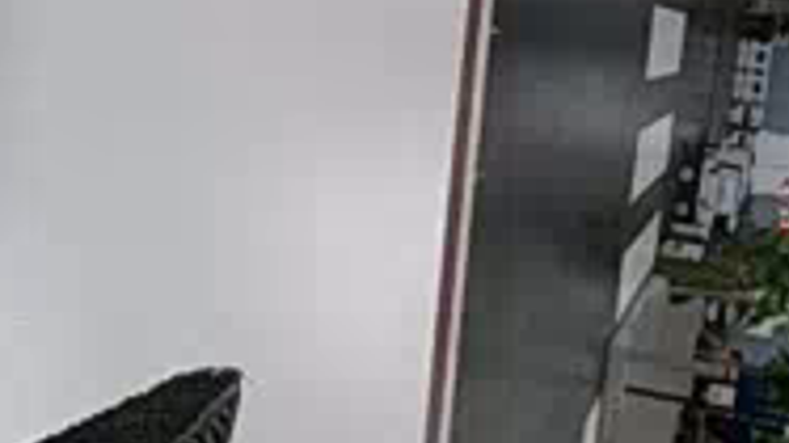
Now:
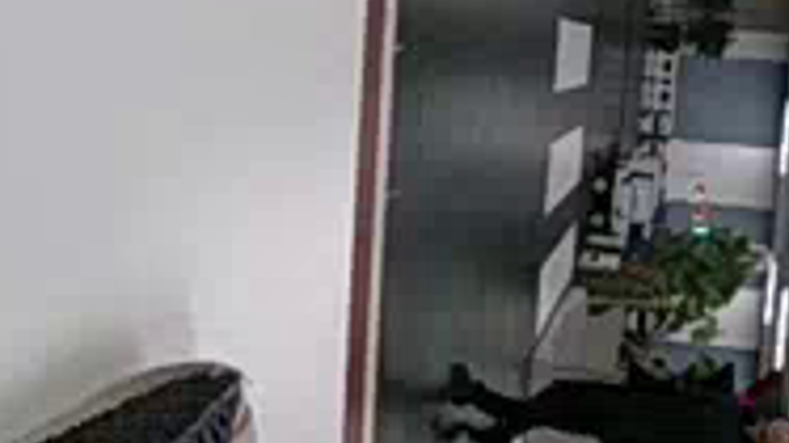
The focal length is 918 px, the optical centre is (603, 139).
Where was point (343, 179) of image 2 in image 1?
[437, 181]
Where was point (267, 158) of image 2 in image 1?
[362, 161]
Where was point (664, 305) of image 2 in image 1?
[746, 299]
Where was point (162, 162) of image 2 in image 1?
[254, 168]
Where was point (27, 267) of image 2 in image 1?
[111, 281]
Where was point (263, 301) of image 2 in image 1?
[351, 308]
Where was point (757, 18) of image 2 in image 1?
out of view
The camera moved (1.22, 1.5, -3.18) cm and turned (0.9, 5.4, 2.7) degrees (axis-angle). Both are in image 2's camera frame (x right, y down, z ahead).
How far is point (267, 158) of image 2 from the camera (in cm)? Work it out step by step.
Match in image 1: (362, 161)
Lens distortion: small
With the camera's turn undone = (362, 161) rotated by (-0.9, -5.4, -2.7) degrees = (268, 190)
Parallax in y = 190 - 158 = 32 px
Pixels from centre = 190 - 139 = 51 px
Depth = (focal length × move down - pixels from centre × move ahead) / parallax = (918 × 1.5 - 51 × (-3.18)) / 32 = (1377 - (-162.18)) / 32 = 1539.18 / 32 = 48.1 cm
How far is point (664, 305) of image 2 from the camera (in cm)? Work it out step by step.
Match in image 1: (746, 299)
Lens distortion: small
With the camera's turn undone = (746, 299) rotated by (-0.9, -5.4, -2.7) degrees = (666, 307)
Parallax in x = 666 - 664 = 2 px, too small to triangulate
Depth by eye ≈ 885.8 cm
